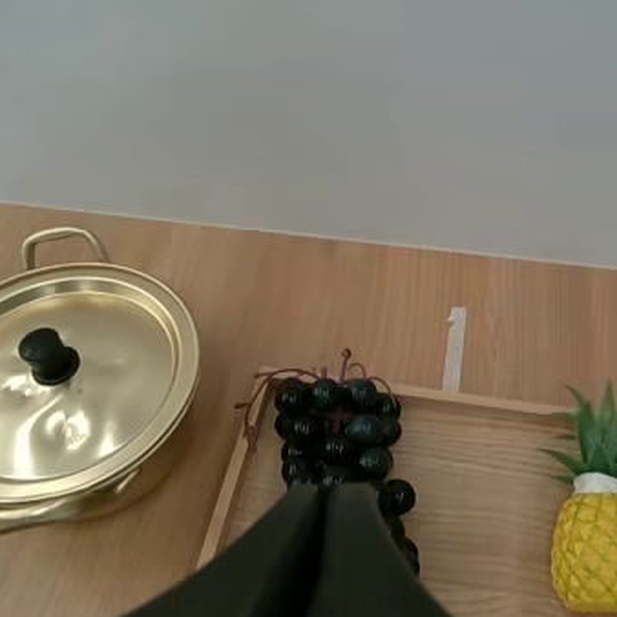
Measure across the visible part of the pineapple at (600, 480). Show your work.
Actual span: about 11.3 cm
Edges: (599, 408), (604, 612)
Span in the image = sqrt((604 - 599)^2 + (612 - 408)^2) = 204 px
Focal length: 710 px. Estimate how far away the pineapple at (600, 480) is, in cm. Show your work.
Distance from the camera = focal length * actual span / span in the image = 710 * 11.3 / 204 = 39.3 cm
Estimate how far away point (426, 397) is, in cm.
46.8
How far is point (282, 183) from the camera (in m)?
0.547
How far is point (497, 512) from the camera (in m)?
0.436
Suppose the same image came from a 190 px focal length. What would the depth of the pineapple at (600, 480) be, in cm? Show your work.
Distance from the camera = focal length * actual span / span in the image = 190 * 11.3 / 204 = 10.5 cm
